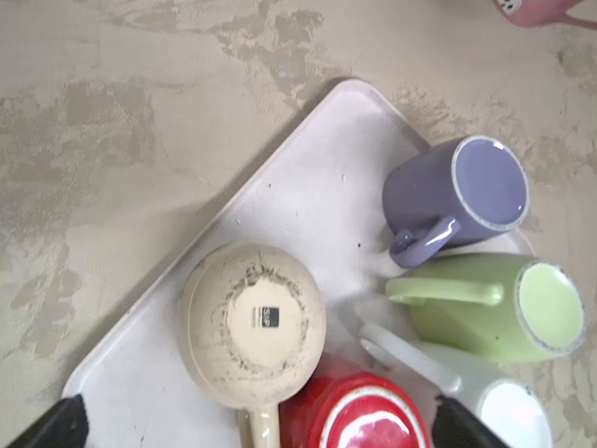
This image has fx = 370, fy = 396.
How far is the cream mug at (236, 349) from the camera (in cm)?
22.2
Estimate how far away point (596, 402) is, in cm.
35.5
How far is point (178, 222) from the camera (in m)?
0.313
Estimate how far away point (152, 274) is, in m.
0.296
